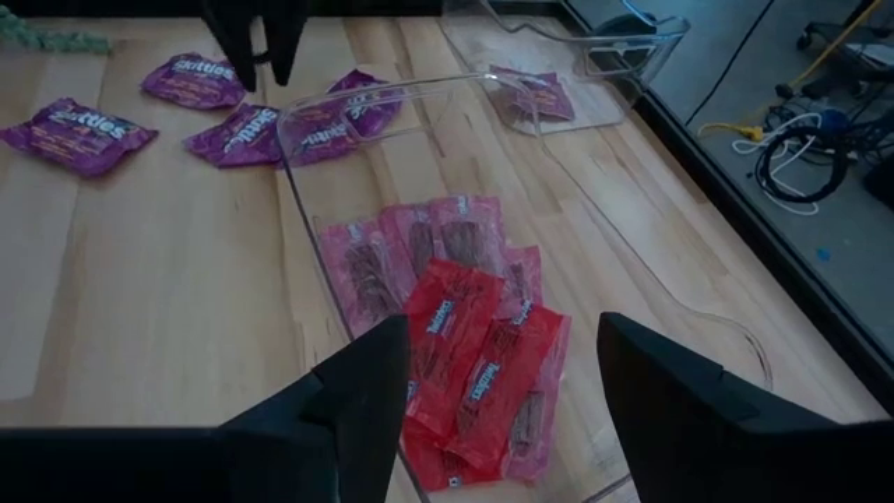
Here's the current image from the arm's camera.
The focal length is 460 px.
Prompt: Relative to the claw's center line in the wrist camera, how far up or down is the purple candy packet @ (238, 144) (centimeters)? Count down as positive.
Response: -0.9

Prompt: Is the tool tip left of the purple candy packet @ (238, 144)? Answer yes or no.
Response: No

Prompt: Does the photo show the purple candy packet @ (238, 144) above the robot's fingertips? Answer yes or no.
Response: Yes

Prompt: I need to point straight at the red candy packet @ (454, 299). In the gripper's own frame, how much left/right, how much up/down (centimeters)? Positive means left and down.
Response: [0.8, 7.6]

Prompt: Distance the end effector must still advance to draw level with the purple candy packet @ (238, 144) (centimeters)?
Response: 28.8

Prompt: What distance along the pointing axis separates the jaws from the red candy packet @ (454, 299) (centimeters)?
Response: 17.2

